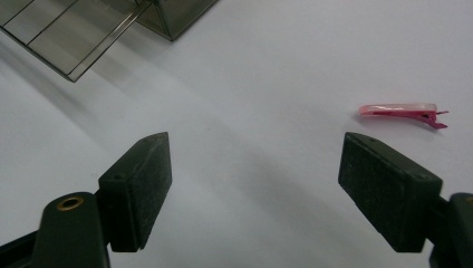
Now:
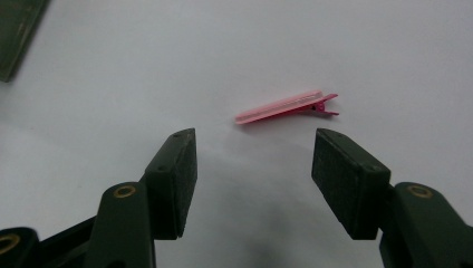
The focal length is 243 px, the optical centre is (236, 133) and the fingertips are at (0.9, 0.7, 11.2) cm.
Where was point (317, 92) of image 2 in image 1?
[429, 106]
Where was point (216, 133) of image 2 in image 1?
[337, 118]
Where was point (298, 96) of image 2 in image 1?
[413, 104]
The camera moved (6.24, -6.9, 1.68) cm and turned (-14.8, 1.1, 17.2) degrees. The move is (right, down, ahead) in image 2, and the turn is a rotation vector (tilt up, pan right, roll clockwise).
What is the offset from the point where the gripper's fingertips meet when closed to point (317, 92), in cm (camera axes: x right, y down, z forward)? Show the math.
Match in image 1: (429, 106)
Lens distortion: small
Corrected for the turn = (429, 106) rotated by (14.8, -1.1, -17.2) degrees = (412, -21)
Parallax in y = -21 - 92 = -113 px
Pixels from centre = -21 - 133 = -154 px
Depth = (focal length · move down - pixels from centre · move ahead) / parallax = (243 · (-6.9) - (-154) · 1.68) / (-113) = (-1676.7 - (-258.72)) / (-113) = -1417.98 / (-113) = 12.5 cm
Right of the camera = (x - centre x) · depth / focal length = (317 - 236) · 12.5 / 243 = 4.2 cm
Down from the camera = (y - centre y) · depth / focal length = (92 - 133) · 12.5 / 243 = -2.1 cm
Offset = (right, down, depth) - fingertips = (4.2, -2.1, 12.5) - (0.9, 0.7, 11.2) = (3.3, -2.8, 1.3) cm
Would the fingertips close on that exact spot? no
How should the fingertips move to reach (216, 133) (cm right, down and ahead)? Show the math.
Match in image 1: (337, 118)
Lens distortion: small
Corrected for the turn = (337, 118) rotated by (14.8, -1.1, -17.2) degrees = (319, 23)
Parallax in y = 23 - 133 = -110 px
Pixels from centre = 23 - 133 = -110 px
Depth = (focal length · move down - pixels from centre · move ahead) / parallax = (243 · (-6.9) - (-110) · 1.68) / (-110) = (-1676.7 - (-184.8)) / (-110) = -1491.9 / (-110) = 13.6 cm
Right of the camera = (x - centre x) · depth / focal length = (216 - 236) · 13.6 / 243 = -1.1 cm
Down from the camera = (y - centre y) · depth / focal length = (133 - 133) · 13.6 / 243 = 0.0 cm
Offset = (right, down, depth) - fingertips = (-1.1, 0.0, 13.6) - (0.9, 0.7, 11.2) = (-2.0, -0.7, 2.4) cm
Would the fingertips close on that exact spot? no
